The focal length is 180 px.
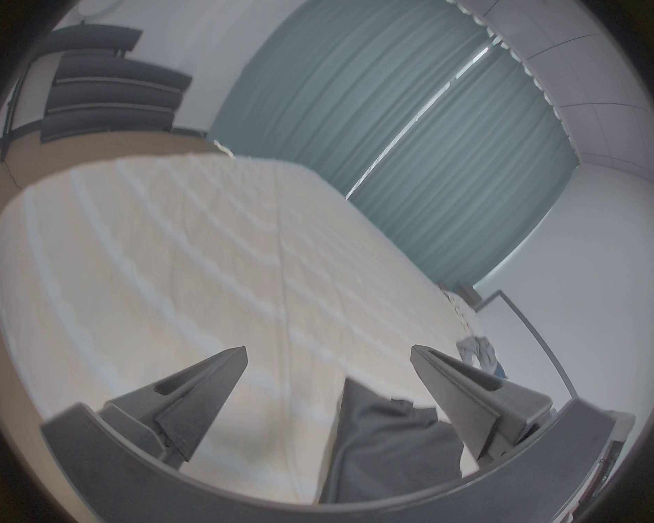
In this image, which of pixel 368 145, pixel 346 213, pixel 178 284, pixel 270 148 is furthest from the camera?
pixel 270 148

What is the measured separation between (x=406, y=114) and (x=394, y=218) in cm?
93.2

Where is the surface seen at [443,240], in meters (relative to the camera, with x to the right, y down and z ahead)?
(1.144, -0.209, 1.561)

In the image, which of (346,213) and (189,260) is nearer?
(189,260)

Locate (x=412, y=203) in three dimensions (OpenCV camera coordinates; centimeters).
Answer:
(77.4, -52.8, 147.8)

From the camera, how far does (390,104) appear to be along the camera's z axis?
113.9cm

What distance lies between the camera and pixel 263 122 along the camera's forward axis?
4.540ft

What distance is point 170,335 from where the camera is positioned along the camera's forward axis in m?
0.115

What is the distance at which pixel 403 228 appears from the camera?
1595 mm

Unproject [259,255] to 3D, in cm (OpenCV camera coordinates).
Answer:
(-10.0, -0.8, 25.7)

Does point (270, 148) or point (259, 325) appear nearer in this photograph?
point (259, 325)

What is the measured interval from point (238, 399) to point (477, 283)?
7.550 feet

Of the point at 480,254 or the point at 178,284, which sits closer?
the point at 178,284

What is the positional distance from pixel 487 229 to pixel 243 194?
6.785 feet

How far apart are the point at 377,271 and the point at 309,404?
0.487 m

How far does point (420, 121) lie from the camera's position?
115.3 centimetres

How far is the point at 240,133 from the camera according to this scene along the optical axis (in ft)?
4.782

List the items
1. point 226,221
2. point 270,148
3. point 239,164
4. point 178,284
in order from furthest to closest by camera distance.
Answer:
point 270,148 → point 239,164 → point 226,221 → point 178,284

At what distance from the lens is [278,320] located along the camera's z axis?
0.669ft

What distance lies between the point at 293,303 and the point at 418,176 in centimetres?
161.9

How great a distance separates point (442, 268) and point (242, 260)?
78.15 inches

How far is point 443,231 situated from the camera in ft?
5.006

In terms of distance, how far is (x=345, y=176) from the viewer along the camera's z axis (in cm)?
149.2
